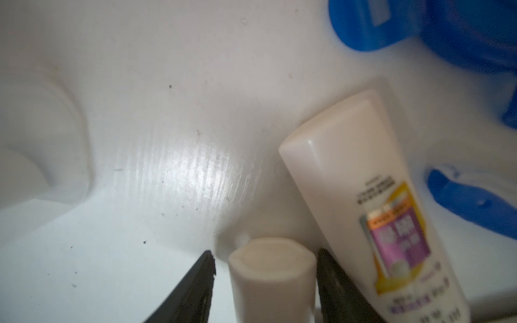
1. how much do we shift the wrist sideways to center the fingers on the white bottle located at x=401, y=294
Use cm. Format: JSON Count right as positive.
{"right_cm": 5}
